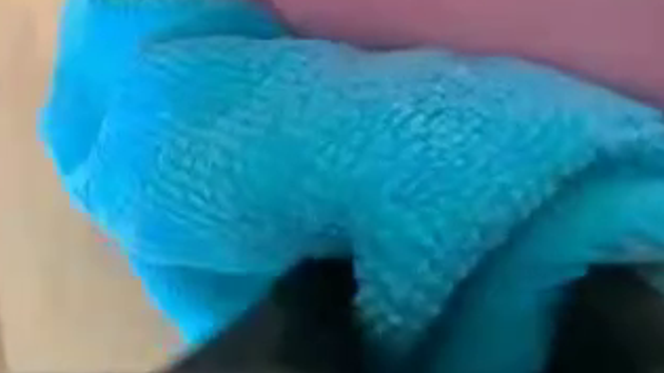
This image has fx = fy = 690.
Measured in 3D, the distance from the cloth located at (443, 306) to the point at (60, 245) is 11.8cm.
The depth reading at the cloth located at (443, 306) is 7.9cm.
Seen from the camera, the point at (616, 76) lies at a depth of 8.1cm.
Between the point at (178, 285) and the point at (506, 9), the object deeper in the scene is the point at (178, 285).
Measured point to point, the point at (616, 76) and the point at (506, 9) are 1.6cm apart.
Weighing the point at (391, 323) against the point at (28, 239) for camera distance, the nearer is the point at (391, 323).
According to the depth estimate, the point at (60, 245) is 16.9cm from the camera.
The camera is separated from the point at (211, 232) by 9.2cm.
